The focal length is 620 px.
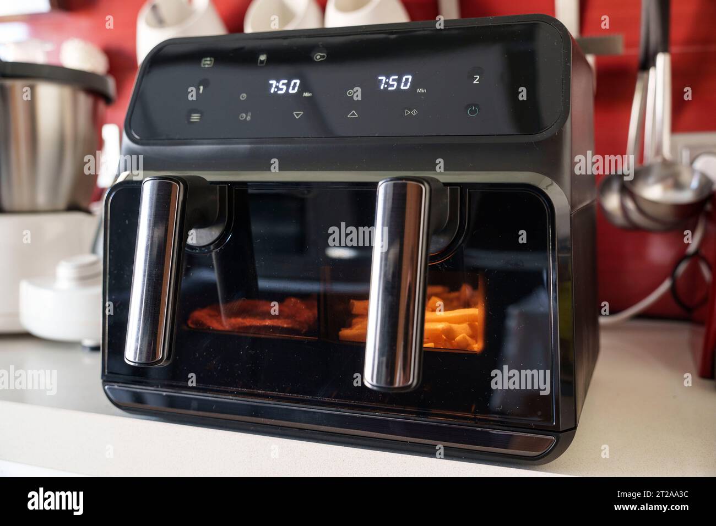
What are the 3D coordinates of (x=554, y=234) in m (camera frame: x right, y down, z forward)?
(0.12, -0.02, 0.37)

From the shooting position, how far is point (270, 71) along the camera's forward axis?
45 cm

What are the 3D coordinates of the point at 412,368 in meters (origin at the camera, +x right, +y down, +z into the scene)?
(0.03, 0.06, 0.33)

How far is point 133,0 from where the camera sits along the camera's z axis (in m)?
1.00

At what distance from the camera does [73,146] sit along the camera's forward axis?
2.50 ft

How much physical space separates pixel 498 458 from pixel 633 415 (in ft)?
0.52

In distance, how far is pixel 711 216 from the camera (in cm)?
70

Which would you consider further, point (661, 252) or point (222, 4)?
point (222, 4)

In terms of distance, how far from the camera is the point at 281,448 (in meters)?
0.43

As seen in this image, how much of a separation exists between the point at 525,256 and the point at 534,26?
0.15 metres

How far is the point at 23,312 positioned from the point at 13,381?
0.43 ft

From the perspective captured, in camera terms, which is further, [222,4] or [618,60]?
[222,4]

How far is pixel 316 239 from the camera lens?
1.40 ft

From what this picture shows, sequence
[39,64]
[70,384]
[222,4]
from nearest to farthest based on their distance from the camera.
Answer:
[70,384] → [39,64] → [222,4]

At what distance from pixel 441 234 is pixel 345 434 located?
0.15 meters

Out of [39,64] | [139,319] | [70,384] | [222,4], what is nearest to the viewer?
[139,319]

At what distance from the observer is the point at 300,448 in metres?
0.43

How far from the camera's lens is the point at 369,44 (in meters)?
0.44

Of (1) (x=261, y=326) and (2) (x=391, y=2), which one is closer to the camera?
(1) (x=261, y=326)

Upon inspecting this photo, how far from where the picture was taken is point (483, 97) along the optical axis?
40 centimetres

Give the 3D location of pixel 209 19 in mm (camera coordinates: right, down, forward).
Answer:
(-199, -326, 828)

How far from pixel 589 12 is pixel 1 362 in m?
0.79
